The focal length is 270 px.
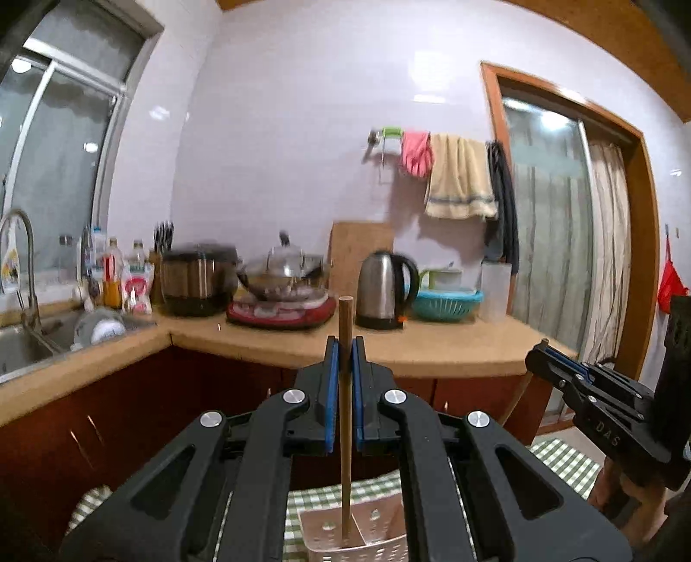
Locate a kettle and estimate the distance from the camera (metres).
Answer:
(384, 289), 0.762 metres

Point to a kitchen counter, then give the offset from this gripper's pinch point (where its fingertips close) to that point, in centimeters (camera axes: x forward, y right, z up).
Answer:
(432,346), offset (50.7, 21.8, -13.4)

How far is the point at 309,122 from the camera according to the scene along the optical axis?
1093 millimetres

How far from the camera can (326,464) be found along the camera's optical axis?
612mm

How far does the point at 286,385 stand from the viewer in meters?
0.605

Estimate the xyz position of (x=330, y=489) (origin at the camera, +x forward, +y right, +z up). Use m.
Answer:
(0.383, -0.030, -0.391)

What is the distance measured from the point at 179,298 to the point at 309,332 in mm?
437

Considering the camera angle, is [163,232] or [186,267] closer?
[186,267]

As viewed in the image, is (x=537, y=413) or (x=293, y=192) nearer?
(x=537, y=413)

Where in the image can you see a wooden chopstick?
(345,432)

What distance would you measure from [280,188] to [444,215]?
0.721 m

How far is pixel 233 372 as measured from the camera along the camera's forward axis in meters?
0.622

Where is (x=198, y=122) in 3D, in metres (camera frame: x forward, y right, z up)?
(1.170, -0.853, 0.906)

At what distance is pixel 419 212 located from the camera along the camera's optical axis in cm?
107.3

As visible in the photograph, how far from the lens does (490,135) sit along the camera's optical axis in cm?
98.1

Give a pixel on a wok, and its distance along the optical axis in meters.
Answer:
(284, 276), 0.758 meters

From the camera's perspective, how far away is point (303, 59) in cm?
106.3

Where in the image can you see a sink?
[16,346]

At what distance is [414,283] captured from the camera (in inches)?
28.20

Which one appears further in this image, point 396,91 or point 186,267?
point 396,91

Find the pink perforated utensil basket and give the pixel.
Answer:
(380, 544)

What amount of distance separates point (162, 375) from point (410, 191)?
1132mm

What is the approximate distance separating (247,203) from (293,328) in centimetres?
72.6
